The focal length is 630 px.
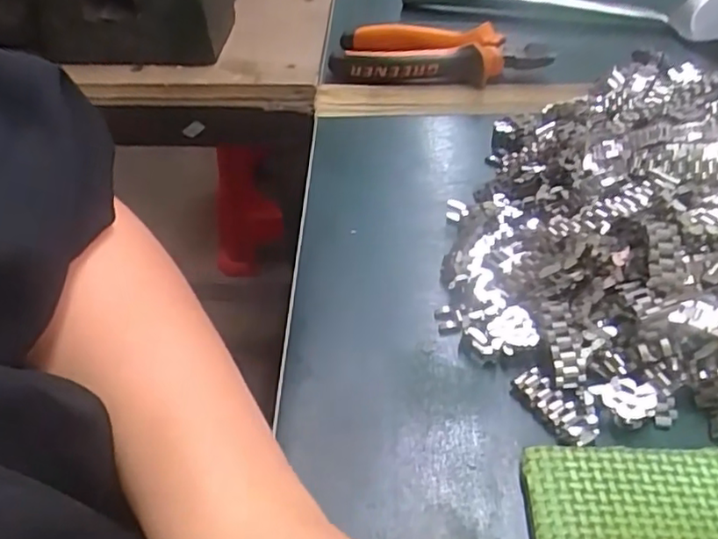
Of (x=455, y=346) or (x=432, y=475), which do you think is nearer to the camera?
(x=432, y=475)

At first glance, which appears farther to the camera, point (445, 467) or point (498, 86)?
point (498, 86)

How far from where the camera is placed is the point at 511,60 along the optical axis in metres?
0.428

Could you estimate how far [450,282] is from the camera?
0.302 metres

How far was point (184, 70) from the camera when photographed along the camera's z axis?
1.624ft

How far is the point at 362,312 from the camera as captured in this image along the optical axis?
0.992 feet

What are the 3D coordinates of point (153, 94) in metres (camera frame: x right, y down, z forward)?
(-0.162, -0.138, 0.495)

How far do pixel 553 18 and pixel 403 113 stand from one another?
6.99 inches

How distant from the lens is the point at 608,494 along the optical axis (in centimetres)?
22.8

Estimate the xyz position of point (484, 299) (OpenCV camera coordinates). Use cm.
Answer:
(5.7, 1.4, 28.6)

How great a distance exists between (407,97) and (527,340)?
0.225 meters

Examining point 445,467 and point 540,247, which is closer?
point 445,467

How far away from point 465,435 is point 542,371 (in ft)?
0.145

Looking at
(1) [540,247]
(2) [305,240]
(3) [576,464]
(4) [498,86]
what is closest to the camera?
(3) [576,464]

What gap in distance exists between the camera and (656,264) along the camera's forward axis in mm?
260

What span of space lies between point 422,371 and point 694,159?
0.578ft

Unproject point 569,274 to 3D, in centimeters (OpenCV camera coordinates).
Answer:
(9.2, 0.2, 27.6)

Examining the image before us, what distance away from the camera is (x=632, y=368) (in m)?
0.263

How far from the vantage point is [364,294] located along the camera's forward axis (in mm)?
311

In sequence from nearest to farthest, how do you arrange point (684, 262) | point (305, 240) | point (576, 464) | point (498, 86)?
1. point (576, 464)
2. point (684, 262)
3. point (305, 240)
4. point (498, 86)

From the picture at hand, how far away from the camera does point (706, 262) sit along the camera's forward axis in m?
0.271

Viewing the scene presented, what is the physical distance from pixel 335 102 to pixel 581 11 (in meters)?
0.229

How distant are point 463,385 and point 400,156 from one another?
0.170m
